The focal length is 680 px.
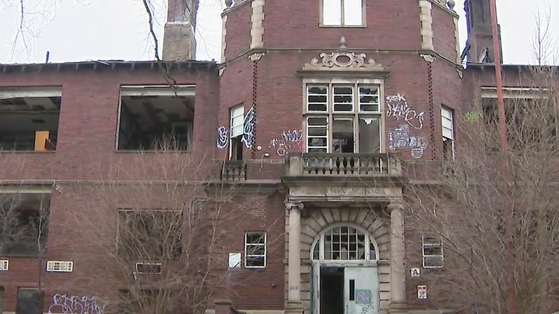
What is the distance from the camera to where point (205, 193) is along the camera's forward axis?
22.4 m

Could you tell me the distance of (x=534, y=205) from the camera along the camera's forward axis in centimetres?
1462

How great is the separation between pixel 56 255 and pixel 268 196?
26.2ft

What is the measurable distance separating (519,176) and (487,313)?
10.8 ft

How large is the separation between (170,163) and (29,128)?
12846mm

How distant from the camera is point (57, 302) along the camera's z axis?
23.6 meters

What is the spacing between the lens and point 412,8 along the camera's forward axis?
24221mm

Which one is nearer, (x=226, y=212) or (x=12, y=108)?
(x=226, y=212)

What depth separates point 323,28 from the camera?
24.2 meters

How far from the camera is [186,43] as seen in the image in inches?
1137

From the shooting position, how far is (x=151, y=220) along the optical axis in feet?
68.2

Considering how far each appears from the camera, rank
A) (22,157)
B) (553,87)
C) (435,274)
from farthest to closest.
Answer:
(22,157) > (435,274) > (553,87)

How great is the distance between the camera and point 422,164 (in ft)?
73.3

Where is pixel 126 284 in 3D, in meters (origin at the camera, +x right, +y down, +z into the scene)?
(-4.42, 3.70, 19.93)

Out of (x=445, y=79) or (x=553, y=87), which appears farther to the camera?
(x=445, y=79)

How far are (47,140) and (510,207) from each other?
21.0 m

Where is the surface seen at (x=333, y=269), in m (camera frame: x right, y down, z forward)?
(1.77, 3.72, 22.29)

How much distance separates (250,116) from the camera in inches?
935

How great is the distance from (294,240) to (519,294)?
8.92 meters

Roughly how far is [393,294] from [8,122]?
19.9 metres

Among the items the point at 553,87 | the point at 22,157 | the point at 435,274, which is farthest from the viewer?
the point at 22,157

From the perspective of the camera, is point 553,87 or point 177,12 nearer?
point 553,87

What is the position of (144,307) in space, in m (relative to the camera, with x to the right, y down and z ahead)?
(-3.85, 4.28, 19.51)
